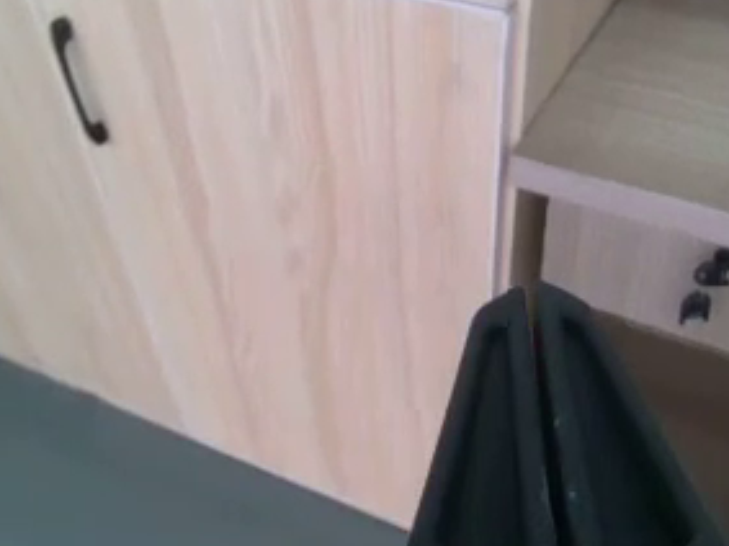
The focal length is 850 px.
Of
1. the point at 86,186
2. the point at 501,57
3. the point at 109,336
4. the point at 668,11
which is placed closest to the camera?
the point at 501,57

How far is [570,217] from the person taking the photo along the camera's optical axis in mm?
618

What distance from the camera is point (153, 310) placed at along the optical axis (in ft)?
3.05

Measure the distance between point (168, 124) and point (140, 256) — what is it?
18.2 centimetres

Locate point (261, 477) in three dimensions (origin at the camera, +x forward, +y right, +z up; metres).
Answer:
(1.101, -0.129, -0.270)

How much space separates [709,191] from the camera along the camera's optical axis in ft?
1.85

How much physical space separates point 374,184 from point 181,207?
0.21 metres

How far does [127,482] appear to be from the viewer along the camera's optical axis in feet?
3.62

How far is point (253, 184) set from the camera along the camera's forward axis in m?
0.74

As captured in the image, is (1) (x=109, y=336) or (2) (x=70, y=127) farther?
(1) (x=109, y=336)

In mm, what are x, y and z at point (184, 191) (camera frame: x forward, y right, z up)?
(786, -155, 67)

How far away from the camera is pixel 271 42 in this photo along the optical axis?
2.104 feet

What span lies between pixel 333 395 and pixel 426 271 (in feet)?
0.74

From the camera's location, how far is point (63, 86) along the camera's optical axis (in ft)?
2.54

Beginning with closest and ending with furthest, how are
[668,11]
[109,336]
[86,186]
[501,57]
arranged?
[501,57] → [668,11] → [86,186] → [109,336]

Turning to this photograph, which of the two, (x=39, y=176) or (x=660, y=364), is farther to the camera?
(x=660, y=364)

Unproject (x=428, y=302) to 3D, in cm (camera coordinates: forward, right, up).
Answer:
(72.9, 5.8, -2.9)

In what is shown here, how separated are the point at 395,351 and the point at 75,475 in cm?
54.8

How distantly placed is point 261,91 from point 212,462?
601mm

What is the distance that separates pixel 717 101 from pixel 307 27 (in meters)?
0.30

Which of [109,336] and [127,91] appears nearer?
[127,91]

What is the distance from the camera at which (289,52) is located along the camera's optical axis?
2.094ft

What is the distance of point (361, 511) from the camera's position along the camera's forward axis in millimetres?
989
